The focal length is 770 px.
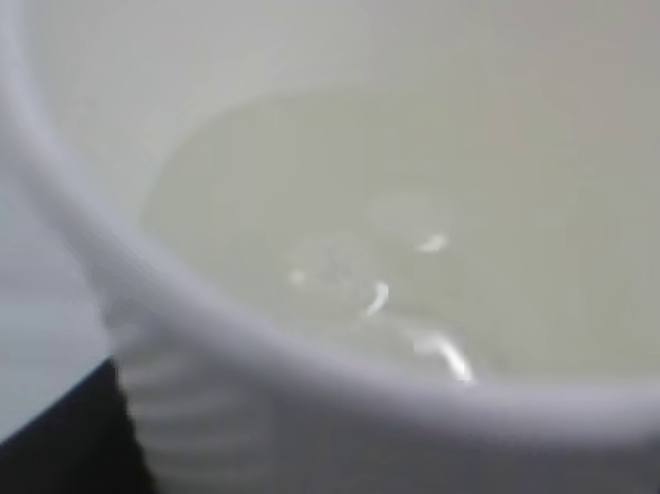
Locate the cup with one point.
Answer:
(491, 29)

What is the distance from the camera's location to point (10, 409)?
221mm

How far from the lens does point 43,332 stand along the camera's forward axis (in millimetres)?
245

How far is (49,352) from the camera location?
23.9 centimetres

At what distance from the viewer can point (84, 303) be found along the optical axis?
0.26 metres

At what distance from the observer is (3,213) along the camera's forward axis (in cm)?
28.2

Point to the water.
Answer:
(379, 253)
